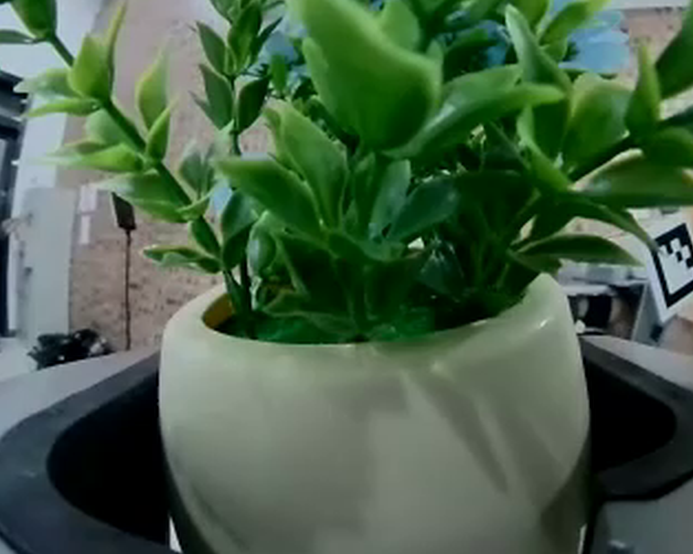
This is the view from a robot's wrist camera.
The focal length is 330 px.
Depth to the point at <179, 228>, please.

242 cm

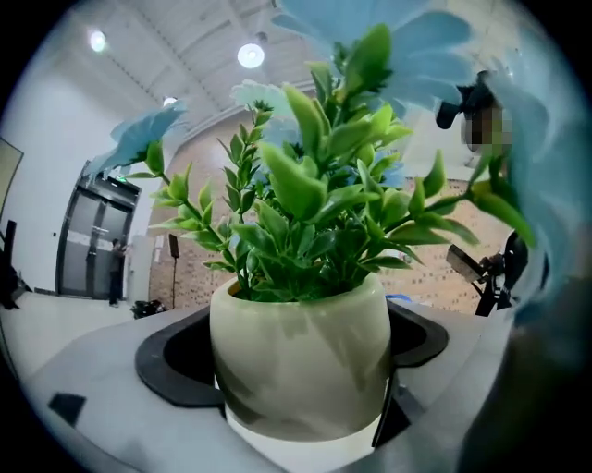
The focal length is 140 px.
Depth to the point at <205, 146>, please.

296 cm

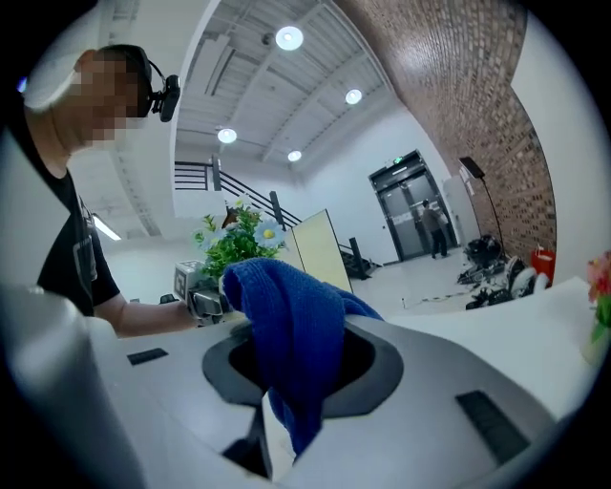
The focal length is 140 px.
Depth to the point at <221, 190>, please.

307 cm

